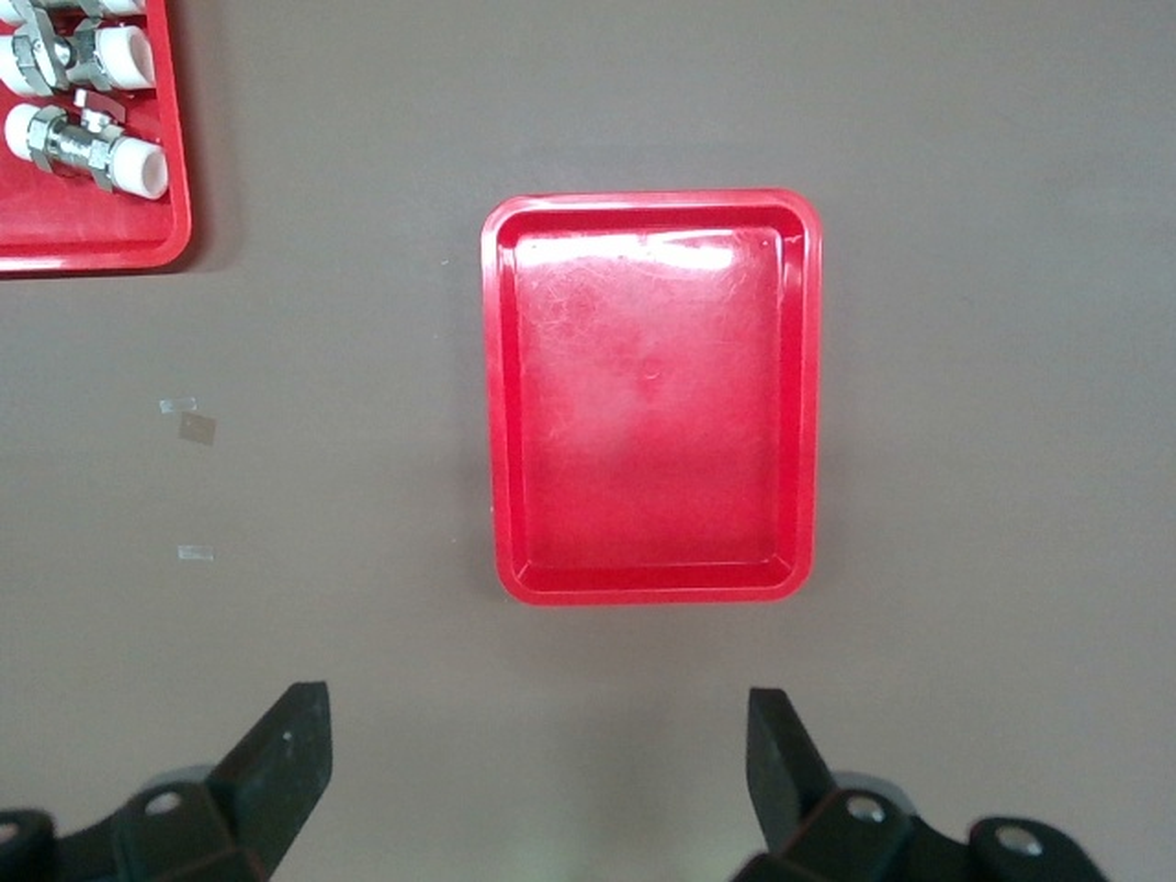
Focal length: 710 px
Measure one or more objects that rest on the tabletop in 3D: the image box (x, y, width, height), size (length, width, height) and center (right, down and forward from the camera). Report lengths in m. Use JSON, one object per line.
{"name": "red plastic tray", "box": [481, 189, 340, 416], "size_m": [0.325, 0.259, 0.032], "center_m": [0.052, -0.030, 0.581]}

